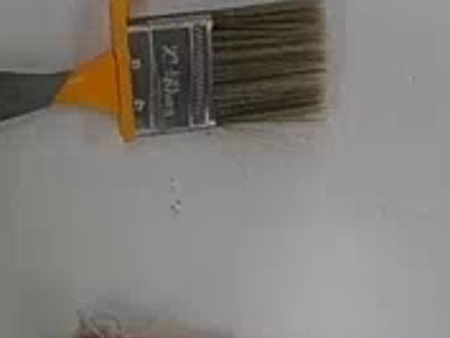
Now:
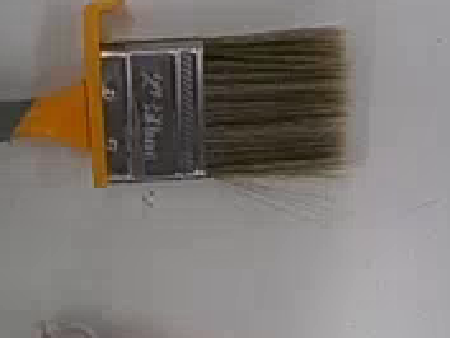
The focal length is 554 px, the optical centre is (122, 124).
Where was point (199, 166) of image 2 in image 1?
moved
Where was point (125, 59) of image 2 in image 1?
moved
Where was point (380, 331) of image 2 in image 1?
[359, 317]
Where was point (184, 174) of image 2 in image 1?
moved
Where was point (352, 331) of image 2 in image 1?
[336, 317]
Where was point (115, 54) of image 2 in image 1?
moved
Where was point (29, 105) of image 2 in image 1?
moved
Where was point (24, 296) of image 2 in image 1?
[66, 287]
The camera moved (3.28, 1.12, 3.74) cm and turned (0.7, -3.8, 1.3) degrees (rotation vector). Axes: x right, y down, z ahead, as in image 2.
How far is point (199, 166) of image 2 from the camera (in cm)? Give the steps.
Same point in image 1: it moved, so can't triangulate
Estimated depth ≈ 19.4 cm
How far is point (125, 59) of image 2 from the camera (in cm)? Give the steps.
Same point in image 1: it moved, so can't triangulate
Estimated depth ≈ 18.7 cm
